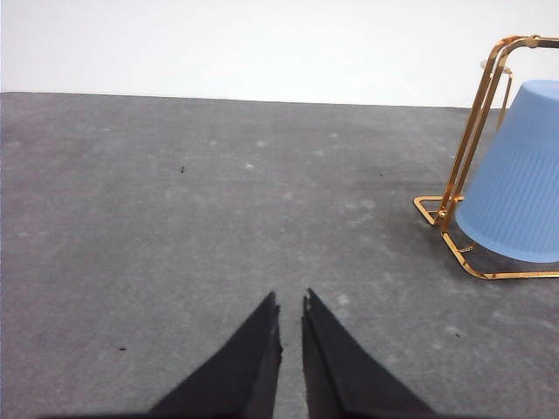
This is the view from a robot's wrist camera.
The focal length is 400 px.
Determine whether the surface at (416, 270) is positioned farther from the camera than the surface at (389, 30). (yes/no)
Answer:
no
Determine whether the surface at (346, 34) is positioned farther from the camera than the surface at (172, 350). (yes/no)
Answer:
yes
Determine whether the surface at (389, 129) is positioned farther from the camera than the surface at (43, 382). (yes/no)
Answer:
yes
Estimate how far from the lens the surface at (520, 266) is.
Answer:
It's about 34 cm away.
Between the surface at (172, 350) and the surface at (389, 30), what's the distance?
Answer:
My estimate is 60 cm.
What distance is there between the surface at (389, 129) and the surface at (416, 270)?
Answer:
It comes to 34 cm.
